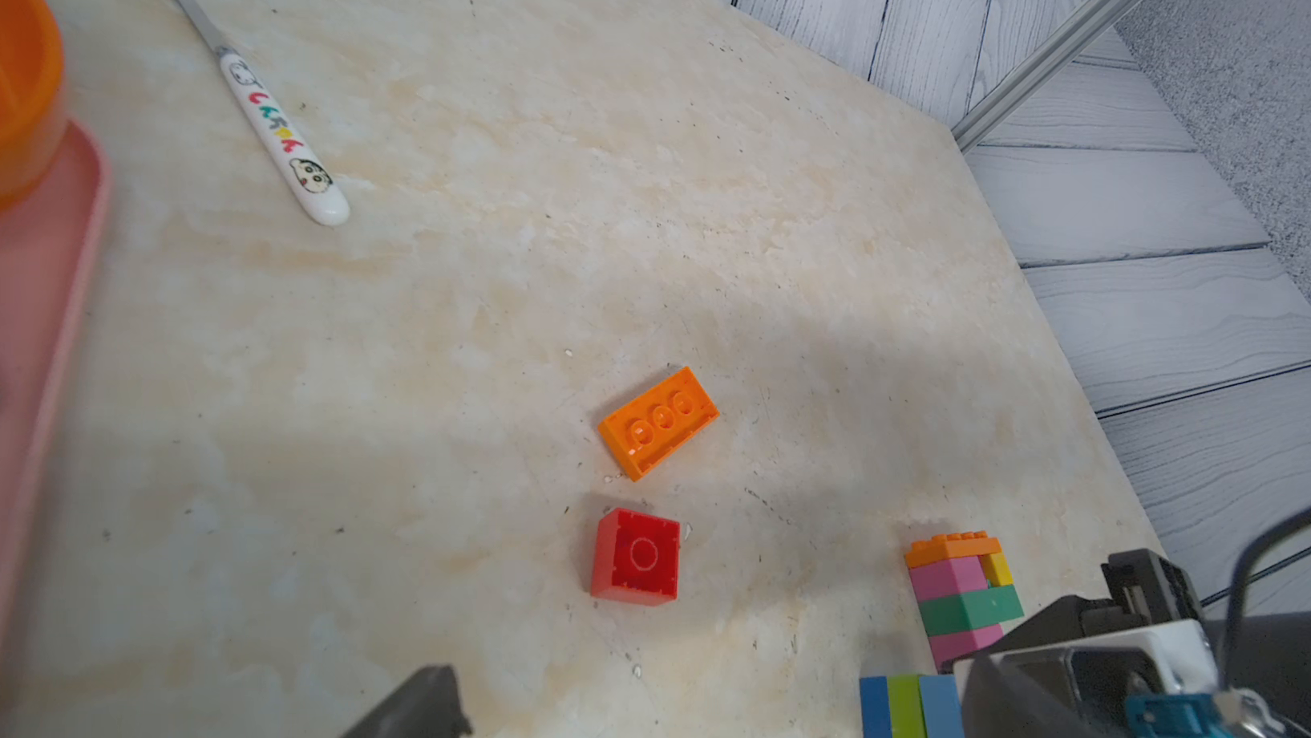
the orange brick at (646, 430) - width - 0.031 meters
the small red lego brick at (636, 570) span across - 0.036 meters
farther of the small red lego brick at (636, 570) and the orange brick at (646, 430) - the orange brick
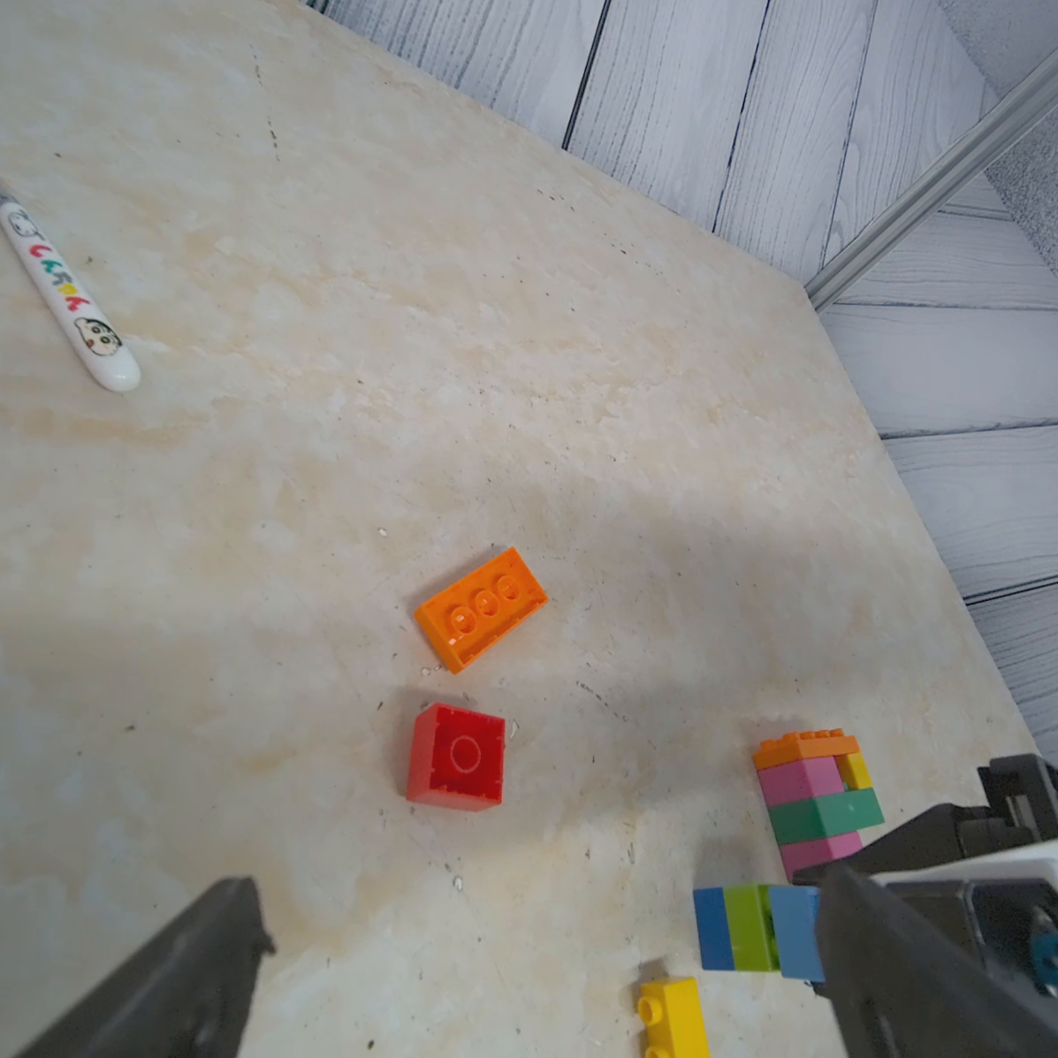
farther of the small red lego brick at (456, 776) and the orange brick at (468, 618) - the orange brick
